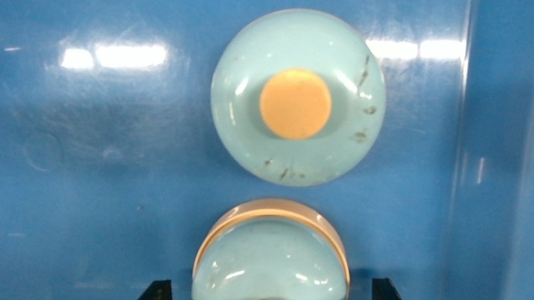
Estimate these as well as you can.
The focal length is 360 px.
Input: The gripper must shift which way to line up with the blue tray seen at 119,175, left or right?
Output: left
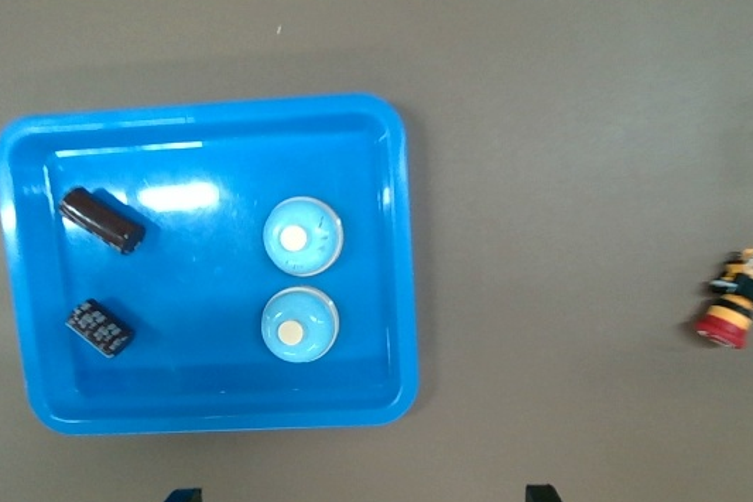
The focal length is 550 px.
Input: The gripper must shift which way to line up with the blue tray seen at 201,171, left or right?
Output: left
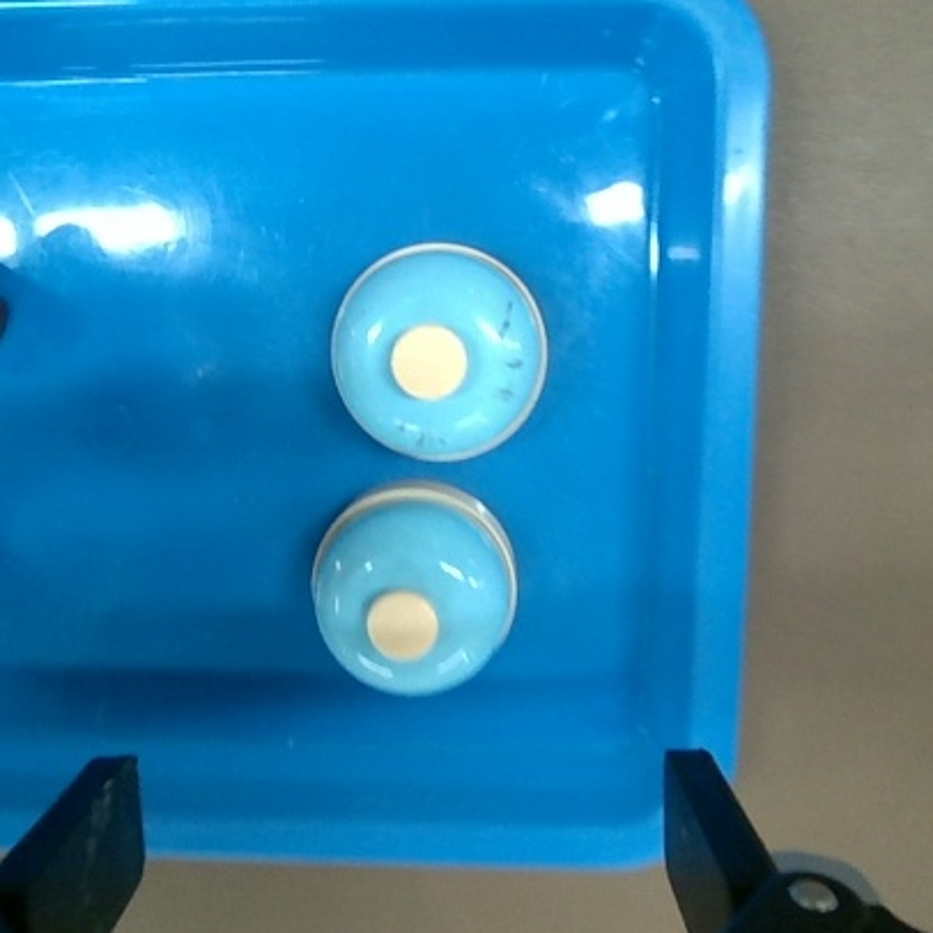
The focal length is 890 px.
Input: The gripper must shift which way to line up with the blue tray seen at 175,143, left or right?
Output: left
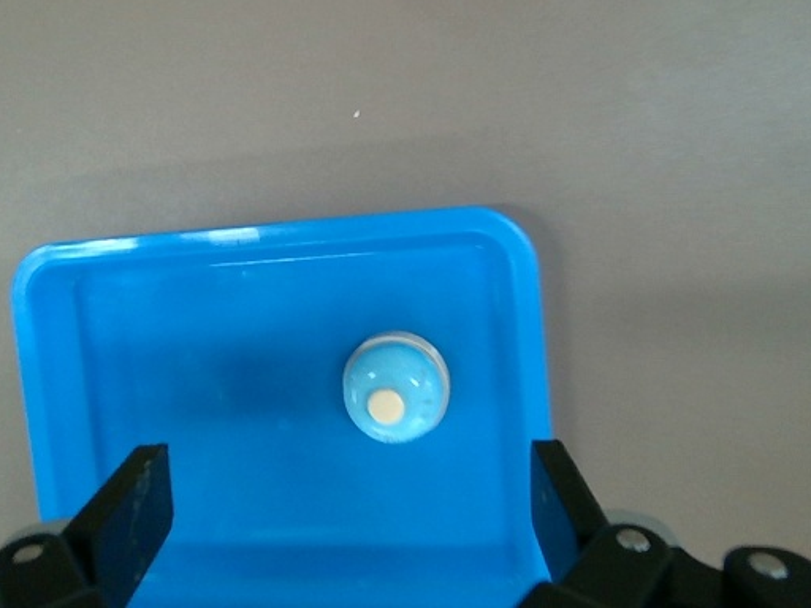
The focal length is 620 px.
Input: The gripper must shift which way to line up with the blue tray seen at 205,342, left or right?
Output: left
